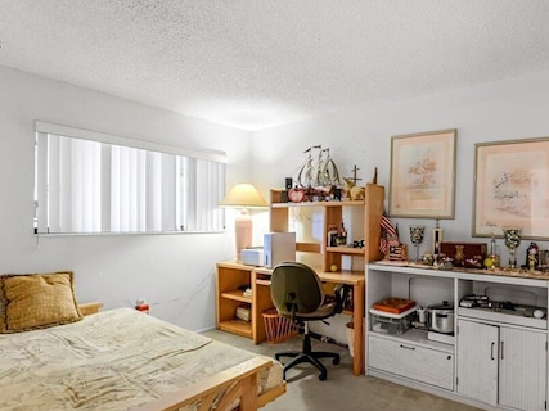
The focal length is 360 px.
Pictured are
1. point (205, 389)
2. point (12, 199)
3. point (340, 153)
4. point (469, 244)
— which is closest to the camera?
point (205, 389)

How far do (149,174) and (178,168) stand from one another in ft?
1.06

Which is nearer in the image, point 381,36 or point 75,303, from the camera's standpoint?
point 381,36

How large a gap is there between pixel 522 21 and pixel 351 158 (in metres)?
1.98

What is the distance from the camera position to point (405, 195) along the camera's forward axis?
3230 millimetres

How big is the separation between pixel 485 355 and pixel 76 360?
8.46 feet

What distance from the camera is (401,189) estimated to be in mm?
3263

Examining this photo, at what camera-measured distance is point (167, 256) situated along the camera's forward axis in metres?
3.96

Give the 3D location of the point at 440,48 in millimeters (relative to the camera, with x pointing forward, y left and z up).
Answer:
(2283, -1112, 1051)

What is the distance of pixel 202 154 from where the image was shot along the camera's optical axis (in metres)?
4.25

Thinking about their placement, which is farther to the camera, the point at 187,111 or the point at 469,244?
the point at 187,111

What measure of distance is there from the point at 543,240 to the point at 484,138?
3.10 feet

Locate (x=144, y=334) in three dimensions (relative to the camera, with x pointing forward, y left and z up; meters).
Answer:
(2.61, 0.88, -0.90)

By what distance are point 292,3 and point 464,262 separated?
7.07ft

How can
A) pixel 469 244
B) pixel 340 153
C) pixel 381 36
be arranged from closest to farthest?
pixel 381 36 < pixel 469 244 < pixel 340 153

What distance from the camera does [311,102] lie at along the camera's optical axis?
3570 mm

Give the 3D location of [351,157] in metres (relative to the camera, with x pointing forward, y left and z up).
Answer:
(3.70, -0.83, 0.51)

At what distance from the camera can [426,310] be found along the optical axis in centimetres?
284

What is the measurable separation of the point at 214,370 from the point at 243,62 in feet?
6.87

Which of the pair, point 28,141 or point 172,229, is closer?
point 28,141

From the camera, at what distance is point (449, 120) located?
9.83ft

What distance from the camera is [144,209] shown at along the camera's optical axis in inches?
150

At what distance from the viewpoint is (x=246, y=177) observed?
15.6ft
